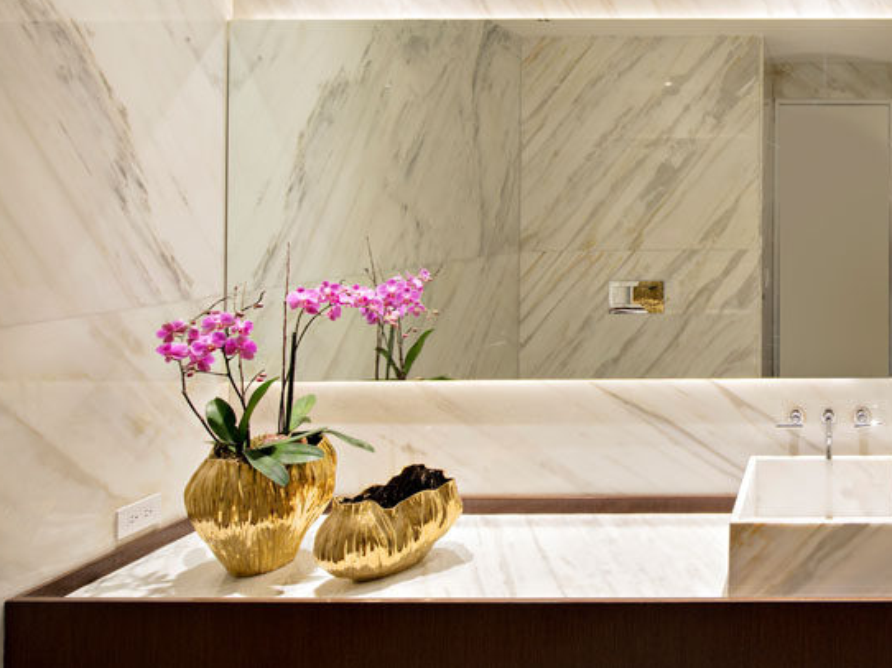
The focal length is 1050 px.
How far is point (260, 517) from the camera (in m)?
2.195
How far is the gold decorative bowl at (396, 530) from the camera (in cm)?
219.5
